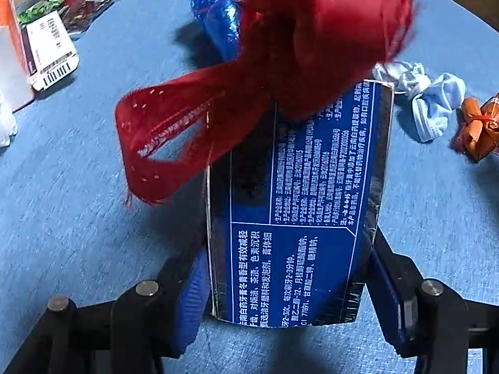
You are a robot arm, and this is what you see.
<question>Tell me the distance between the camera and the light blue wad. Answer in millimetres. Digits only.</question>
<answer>224</answer>
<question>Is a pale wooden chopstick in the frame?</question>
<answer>No.</answer>
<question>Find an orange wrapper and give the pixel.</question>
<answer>x=483, y=126</answer>
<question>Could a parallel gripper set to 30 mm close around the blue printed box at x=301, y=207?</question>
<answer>No.</answer>
